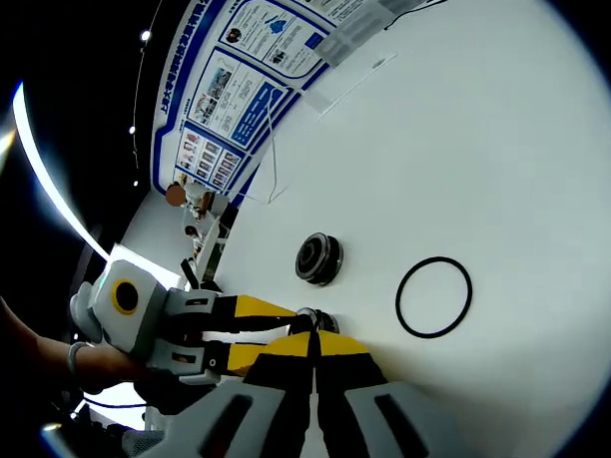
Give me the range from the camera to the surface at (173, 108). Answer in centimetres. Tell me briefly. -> In this image, the depth of the surface at (173, 108) is roughly 211.9cm.
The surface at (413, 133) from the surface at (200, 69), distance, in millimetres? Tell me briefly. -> The surface at (413, 133) and the surface at (200, 69) sit about 2636mm from each other.
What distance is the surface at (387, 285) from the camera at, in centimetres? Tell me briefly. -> The distance from the camera to the surface at (387, 285) is 11.8cm.
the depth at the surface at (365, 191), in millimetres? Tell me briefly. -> The depth of the surface at (365, 191) is 181mm.
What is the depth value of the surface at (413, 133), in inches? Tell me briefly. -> From where the picture was taken, the surface at (413, 133) is about 6.2in away.
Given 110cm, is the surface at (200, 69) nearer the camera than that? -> no
